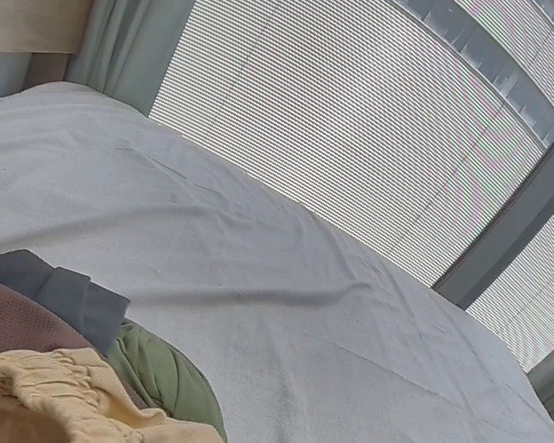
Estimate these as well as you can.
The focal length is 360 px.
From the viewpoint of this photo, the spot at (141, 55) is 3.1 ft away.
The range from the camera to the spot at (382, 142) is 4.1 ft.
The distance between the lens and the spot at (430, 235) is 4.6 ft.
The camera is separated from the spot at (322, 159) by 4.1 ft.
In camera coordinates, the spot at (397, 284) has a depth of 3.4 ft.
